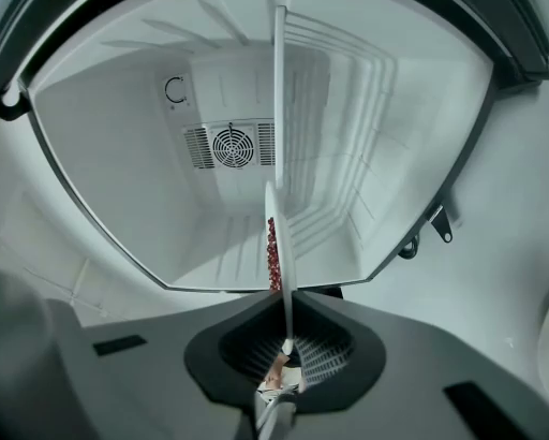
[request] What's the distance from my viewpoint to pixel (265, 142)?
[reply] 0.299 m
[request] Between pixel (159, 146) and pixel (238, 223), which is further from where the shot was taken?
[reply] Pixel (238, 223)
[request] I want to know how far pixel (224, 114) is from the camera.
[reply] 0.259 m
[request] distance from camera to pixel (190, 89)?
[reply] 0.221 m
